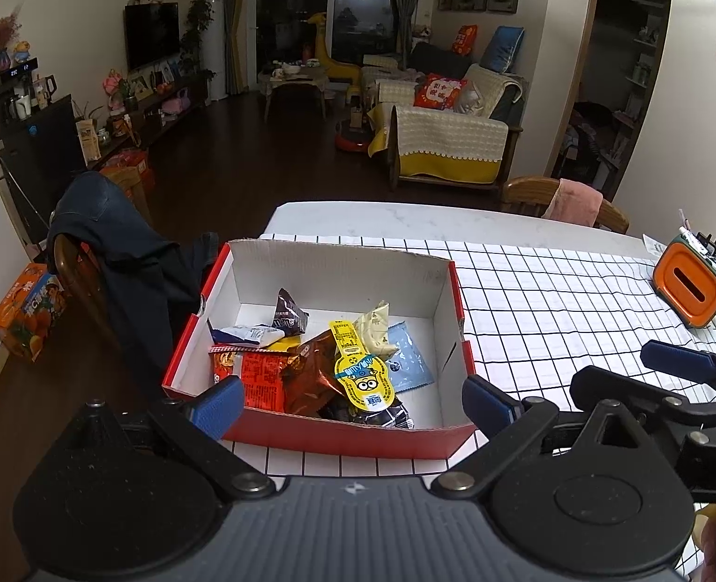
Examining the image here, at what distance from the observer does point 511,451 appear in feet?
0.208

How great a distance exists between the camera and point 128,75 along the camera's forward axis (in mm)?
2200

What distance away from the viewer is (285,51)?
12.307 ft

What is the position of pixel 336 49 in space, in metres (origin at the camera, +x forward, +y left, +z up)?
(3.797, 0.273, 3.172)

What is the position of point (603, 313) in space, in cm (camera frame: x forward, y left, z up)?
(50.9, -43.6, -3.8)

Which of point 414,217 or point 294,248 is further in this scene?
point 414,217

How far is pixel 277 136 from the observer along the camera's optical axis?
9.018 feet

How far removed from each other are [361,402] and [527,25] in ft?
7.997

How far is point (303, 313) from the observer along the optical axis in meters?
0.431

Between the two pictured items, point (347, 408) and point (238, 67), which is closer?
point (347, 408)

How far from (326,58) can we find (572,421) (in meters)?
4.781

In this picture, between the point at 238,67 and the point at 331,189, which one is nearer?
the point at 331,189

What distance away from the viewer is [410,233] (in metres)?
0.611

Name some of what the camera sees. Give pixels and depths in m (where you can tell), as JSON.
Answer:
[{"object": "dark jacket", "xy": [119, 264], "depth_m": 0.653}, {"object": "orange tissue holder", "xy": [689, 287]}, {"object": "red packet", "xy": [259, 378], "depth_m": 0.337}, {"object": "pink cloth", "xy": [572, 205], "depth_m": 0.824}, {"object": "yellow minion packet", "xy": [362, 381], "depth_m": 0.319}, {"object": "light blue sachet", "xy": [406, 360], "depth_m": 0.401}]

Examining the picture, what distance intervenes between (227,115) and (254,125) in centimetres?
53.5

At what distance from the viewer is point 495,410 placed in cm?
10.1

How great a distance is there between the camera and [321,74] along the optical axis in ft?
9.767

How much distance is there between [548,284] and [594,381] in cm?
50.3
